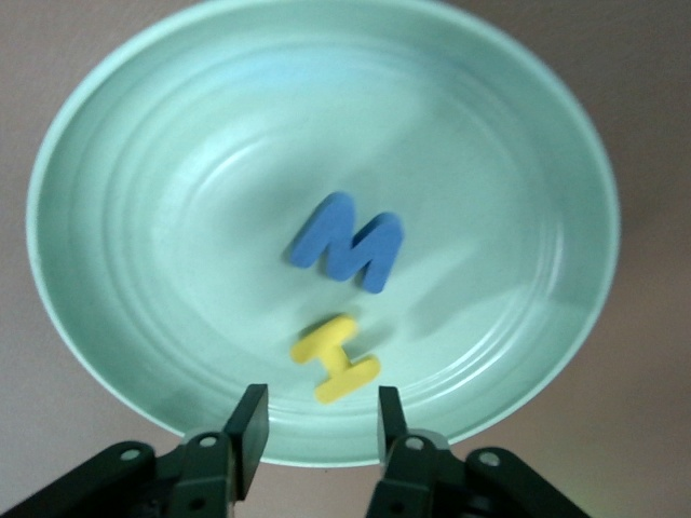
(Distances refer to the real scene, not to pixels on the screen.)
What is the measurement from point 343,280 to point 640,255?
126mm

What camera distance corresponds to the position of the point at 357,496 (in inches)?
10.87

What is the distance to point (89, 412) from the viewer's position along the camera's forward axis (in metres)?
0.219

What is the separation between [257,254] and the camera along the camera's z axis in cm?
16.4

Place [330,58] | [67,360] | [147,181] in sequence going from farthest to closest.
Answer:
[67,360] → [147,181] → [330,58]

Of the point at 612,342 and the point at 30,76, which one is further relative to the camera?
the point at 612,342

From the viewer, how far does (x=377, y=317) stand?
18.3 cm

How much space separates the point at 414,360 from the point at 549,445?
121 millimetres

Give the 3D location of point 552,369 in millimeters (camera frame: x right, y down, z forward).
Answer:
(83, 43, 170)

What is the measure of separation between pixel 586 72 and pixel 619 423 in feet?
0.667

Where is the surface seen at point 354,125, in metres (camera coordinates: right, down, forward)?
(0.002, -0.045, 0.136)

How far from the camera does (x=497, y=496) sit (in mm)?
97

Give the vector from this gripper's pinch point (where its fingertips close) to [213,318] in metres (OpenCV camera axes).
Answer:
(-0.049, -0.038, 0.017)

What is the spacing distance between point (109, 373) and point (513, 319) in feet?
0.556

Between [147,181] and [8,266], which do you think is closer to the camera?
[147,181]

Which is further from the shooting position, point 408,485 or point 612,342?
point 612,342

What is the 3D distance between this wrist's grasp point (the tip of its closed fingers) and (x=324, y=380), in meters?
0.034

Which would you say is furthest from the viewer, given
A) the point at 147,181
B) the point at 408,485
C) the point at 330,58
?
the point at 147,181

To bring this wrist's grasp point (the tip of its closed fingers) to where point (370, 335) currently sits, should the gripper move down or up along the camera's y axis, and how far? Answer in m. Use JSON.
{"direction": "up", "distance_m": 0.030}

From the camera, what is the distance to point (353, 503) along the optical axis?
0.280m

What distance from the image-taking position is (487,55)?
107mm

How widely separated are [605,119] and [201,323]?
0.573 ft

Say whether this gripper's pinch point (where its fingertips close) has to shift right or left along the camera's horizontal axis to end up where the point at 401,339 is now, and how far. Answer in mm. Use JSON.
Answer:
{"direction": "right", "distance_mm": 34}

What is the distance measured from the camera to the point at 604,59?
0.132 m

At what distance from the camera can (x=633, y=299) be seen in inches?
7.39

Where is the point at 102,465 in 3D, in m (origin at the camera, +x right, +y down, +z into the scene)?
(-0.062, 0.051, 0.104)

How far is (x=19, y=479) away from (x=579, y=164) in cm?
33.6
